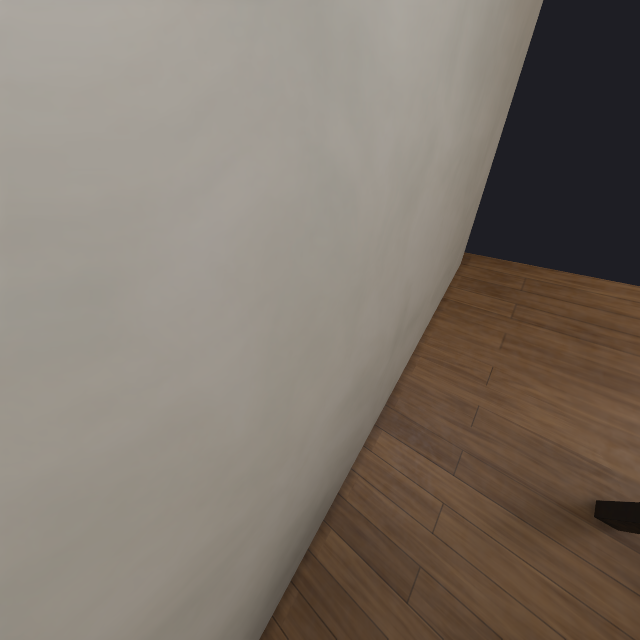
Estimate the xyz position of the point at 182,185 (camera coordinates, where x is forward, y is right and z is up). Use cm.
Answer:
(17.3, -10.3, 10.0)

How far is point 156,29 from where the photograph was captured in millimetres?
135

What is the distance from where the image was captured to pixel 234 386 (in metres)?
0.296

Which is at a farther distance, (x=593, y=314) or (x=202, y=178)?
(x=593, y=314)

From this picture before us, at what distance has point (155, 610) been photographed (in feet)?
1.098

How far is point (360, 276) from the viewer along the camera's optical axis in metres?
0.473

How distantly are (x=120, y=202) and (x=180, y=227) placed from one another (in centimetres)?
3.8

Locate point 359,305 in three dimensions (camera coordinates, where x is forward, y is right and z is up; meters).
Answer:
(0.524, 0.089, 0.033)

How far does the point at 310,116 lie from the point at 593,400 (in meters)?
1.764

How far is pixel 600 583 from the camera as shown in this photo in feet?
2.782

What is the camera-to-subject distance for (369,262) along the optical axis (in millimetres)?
483

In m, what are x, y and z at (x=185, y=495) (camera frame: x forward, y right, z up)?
(0.297, -0.173, -0.225)

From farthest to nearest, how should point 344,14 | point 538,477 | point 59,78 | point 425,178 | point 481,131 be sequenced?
1. point 538,477
2. point 481,131
3. point 425,178
4. point 344,14
5. point 59,78

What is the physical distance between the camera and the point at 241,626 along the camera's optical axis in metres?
0.698

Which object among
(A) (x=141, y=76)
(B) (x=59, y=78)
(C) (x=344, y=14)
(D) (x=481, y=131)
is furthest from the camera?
(D) (x=481, y=131)

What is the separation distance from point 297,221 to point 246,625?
3.940 feet

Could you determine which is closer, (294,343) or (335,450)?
(294,343)

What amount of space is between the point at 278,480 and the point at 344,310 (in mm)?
408

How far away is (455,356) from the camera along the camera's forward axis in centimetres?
144.3

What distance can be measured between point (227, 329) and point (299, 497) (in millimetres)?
679

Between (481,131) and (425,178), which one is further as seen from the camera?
(481,131)

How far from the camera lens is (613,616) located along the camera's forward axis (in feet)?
2.636

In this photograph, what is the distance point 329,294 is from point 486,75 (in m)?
0.821
